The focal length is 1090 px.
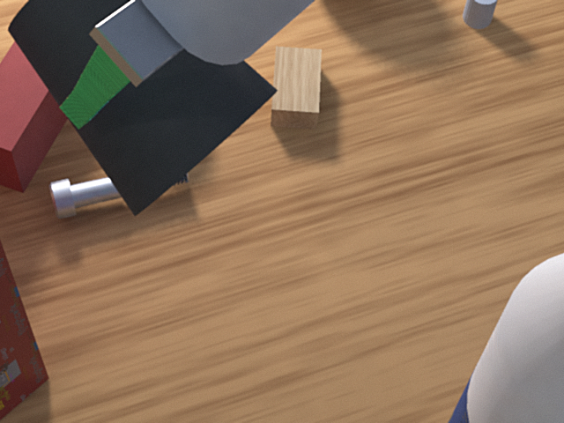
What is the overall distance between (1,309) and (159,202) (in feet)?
0.633

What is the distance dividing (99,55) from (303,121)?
40.1cm

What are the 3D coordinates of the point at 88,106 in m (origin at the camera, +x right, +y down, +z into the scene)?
(-0.073, -0.040, 0.413)

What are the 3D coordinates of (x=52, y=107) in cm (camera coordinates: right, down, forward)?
(-15.6, -7.0, 74.0)

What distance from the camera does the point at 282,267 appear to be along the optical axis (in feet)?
2.363

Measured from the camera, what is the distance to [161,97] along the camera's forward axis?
1.424 feet

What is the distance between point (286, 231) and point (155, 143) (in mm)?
307

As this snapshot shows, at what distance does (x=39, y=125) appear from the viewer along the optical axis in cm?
72.8

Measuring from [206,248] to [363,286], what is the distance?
4.21 inches

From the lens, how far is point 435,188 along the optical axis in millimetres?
758

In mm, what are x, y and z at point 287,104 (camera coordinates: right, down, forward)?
(4, -75, 765)

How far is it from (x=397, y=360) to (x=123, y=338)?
173 millimetres

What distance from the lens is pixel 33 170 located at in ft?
2.445

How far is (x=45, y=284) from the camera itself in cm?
70.6

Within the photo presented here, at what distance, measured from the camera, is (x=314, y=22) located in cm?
83.1

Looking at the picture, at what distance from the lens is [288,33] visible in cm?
82.4

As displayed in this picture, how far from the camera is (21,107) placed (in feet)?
2.347
